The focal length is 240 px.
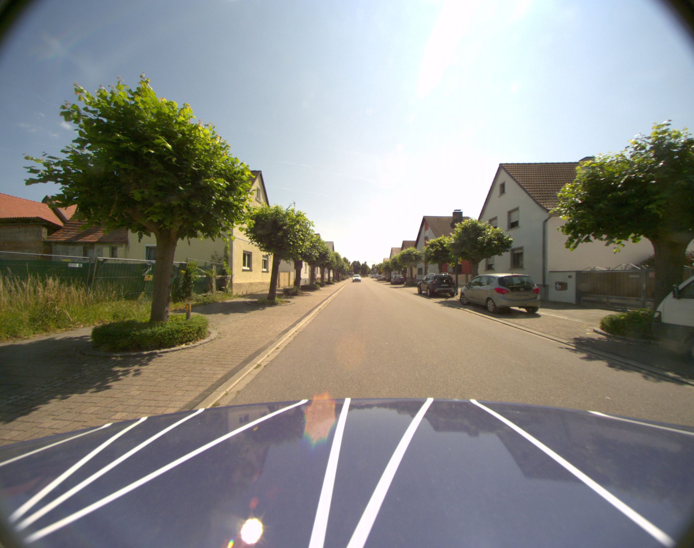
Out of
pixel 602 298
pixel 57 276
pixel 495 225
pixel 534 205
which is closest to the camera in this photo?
pixel 57 276

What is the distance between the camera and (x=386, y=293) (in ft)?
69.8

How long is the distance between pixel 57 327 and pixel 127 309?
1.58m

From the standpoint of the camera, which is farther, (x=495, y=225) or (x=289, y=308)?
(x=495, y=225)

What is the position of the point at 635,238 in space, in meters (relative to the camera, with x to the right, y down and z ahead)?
(7.15, -0.96, 6.07)

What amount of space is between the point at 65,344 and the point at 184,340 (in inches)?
115

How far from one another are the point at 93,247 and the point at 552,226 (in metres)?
27.2

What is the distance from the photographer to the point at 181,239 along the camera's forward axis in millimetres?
4692

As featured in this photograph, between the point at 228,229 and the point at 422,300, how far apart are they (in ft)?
44.2

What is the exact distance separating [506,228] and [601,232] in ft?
38.3

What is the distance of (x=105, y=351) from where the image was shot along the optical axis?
444cm

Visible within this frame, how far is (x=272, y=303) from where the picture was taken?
12.2 metres

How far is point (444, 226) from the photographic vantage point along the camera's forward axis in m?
33.9

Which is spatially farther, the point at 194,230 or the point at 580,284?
the point at 580,284

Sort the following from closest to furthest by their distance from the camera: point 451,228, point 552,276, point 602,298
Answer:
point 602,298 → point 552,276 → point 451,228

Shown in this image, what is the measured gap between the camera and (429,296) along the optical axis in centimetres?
1719

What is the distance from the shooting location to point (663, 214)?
212 inches

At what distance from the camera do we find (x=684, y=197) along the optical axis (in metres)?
5.29

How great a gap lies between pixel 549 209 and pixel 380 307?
10.8 m

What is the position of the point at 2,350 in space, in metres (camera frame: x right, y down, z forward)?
(-7.04, 1.51, 4.97)

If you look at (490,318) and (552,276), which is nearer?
(490,318)

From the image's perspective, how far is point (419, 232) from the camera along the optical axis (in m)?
40.0

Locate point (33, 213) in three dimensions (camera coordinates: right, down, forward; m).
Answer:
(-36.34, -7.24, 28.09)
